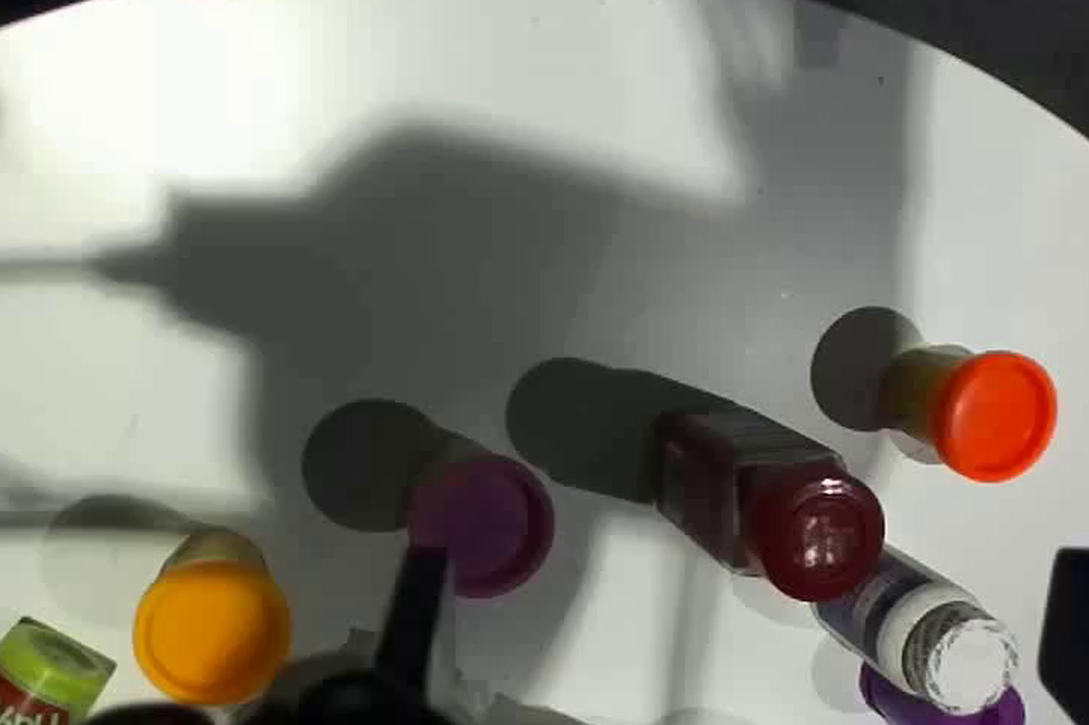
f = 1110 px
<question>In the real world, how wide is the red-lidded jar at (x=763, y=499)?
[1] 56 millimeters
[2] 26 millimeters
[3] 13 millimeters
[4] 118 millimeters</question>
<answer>1</answer>
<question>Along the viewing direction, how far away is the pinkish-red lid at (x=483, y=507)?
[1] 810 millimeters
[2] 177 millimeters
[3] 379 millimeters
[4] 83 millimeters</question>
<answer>3</answer>
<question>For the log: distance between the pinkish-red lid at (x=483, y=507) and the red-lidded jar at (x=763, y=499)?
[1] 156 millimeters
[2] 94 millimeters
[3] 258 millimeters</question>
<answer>2</answer>
